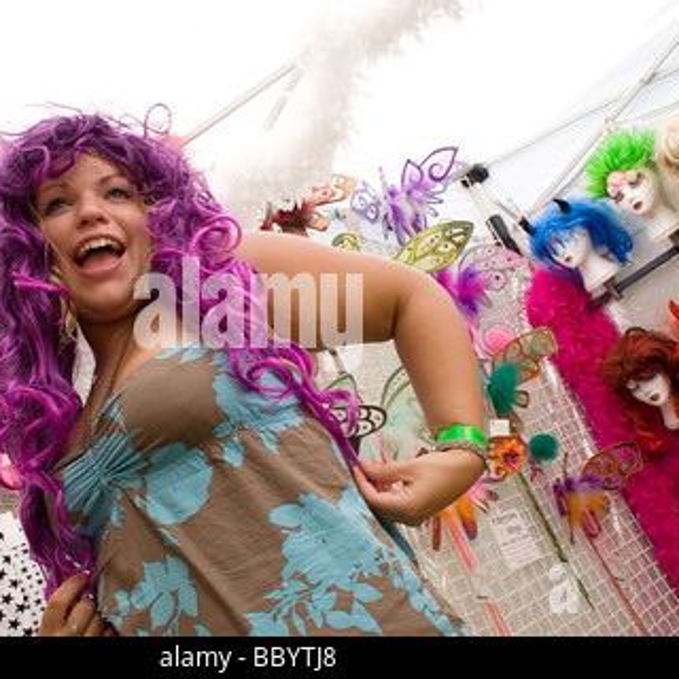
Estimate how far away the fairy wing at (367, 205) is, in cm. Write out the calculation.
Edges: (352, 193), (384, 215)
Physical size ≈ 16.0 cm
Size in the image = √((384 - 352)² + (215 - 193)²) = 39 px
Focal length ≈ 720 px
Distance from the camera = focal length · physical size / size in the image = 720 · 16.0 / 39 = 295.4 cm
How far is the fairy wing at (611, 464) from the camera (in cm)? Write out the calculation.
Edges: (582, 468), (642, 468)
Physical size ≈ 24.4 cm
Size in the image = 642 - 582 = 60 px
Distance from the camera = focal length · physical size / size in the image = 720 · 24.4 / 60 = 292.8 cm
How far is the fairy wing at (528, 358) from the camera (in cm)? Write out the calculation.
Edges: (490, 375), (556, 338)
Physical size ≈ 29.1 cm
Size in the image = √((556 - 490)² + (375 - 338)²) = 76 px
Distance from the camera = focal length · physical size / size in the image = 720 · 29.1 / 76 = 275.7 cm
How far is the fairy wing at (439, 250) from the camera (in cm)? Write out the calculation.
Edges: (398, 261), (473, 224)
Physical size ≈ 30.3 cm
Size in the image = √((473 - 398)² + (261 - 224)²) = 84 px
Distance from the camera = focal length · physical size / size in the image = 720 · 30.3 / 84 = 259.7 cm
